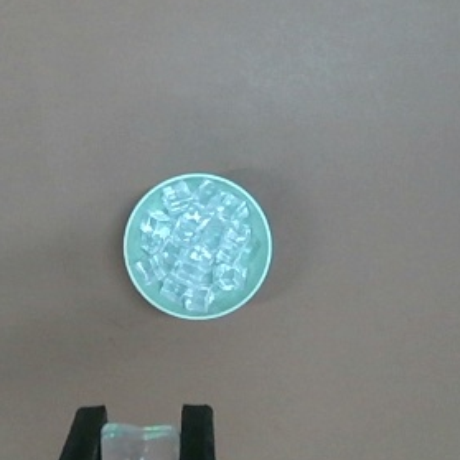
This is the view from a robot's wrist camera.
breadth of the green bowl (cm) = 13.4
depth at the green bowl (cm) = 59.0
